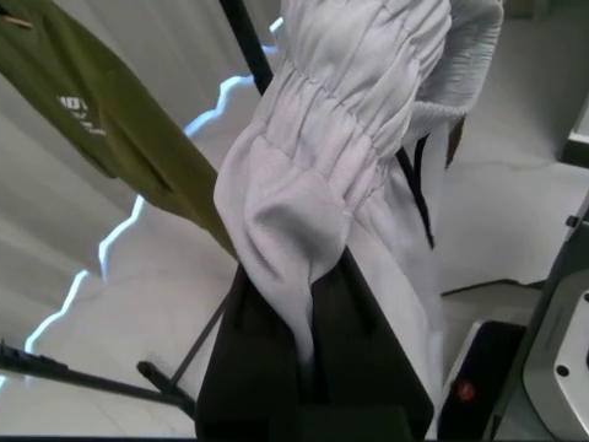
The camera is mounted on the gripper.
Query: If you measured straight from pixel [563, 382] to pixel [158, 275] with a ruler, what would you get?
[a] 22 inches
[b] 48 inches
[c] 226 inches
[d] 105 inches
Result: [b]
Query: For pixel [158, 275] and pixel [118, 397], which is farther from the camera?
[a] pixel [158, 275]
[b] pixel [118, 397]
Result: [a]
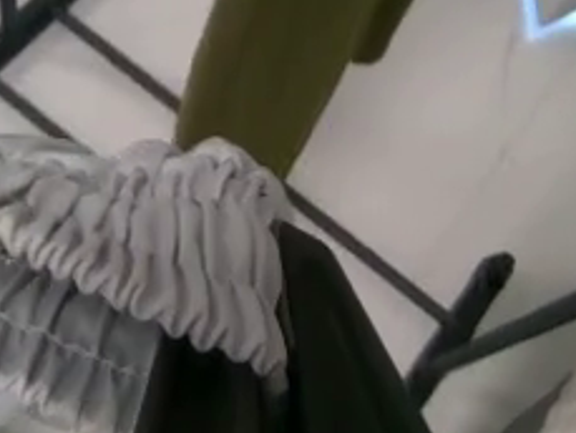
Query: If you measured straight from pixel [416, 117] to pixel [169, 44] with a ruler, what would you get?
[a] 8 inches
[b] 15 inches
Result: [b]
